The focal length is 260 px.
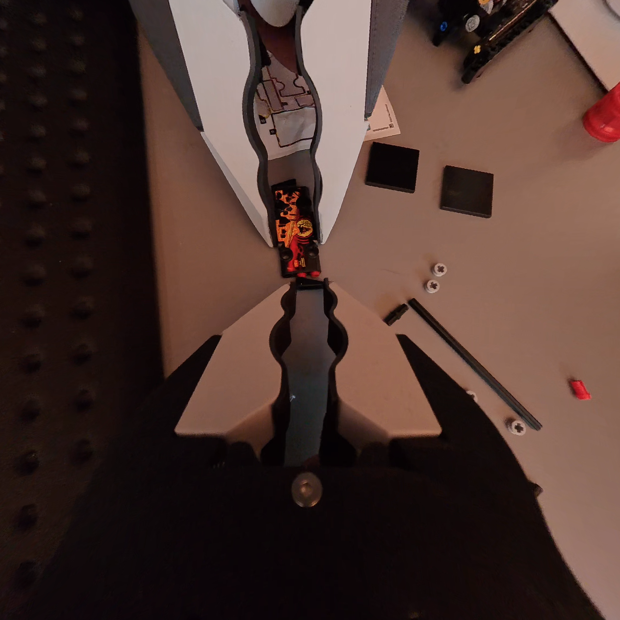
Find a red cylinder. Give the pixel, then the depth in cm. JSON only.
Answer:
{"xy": [604, 117], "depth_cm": 17.6}

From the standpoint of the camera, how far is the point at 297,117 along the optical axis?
0.177 meters

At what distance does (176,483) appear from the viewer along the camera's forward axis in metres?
0.050

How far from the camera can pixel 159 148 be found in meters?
0.173

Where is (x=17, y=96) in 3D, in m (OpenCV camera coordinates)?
(-0.172, -0.126, 0.153)

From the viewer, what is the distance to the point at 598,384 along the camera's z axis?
148 millimetres

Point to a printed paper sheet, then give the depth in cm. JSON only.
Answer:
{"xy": [384, 117], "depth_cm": 18.3}

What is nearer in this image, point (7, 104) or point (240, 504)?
point (240, 504)

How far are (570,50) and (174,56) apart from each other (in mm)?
292

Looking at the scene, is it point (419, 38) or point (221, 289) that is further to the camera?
point (419, 38)

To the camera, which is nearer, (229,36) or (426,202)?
(229,36)

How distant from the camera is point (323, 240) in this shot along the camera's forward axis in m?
0.154

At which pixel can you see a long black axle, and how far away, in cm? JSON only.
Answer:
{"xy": [473, 362], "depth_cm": 14.5}

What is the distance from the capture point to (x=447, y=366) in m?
0.149

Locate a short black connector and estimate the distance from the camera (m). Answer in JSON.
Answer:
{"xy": [396, 314], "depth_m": 0.150}

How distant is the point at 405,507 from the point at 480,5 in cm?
29.3

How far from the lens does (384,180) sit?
170 millimetres

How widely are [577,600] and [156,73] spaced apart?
29.9cm

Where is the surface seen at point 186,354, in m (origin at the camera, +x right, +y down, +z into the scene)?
(-0.069, 0.025, 0.146)

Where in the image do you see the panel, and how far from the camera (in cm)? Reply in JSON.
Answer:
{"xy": [297, 231], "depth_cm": 15.6}

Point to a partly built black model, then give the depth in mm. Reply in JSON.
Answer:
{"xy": [496, 30], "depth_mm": 176}

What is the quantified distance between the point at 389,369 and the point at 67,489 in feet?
0.477

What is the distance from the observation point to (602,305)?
15.8 centimetres
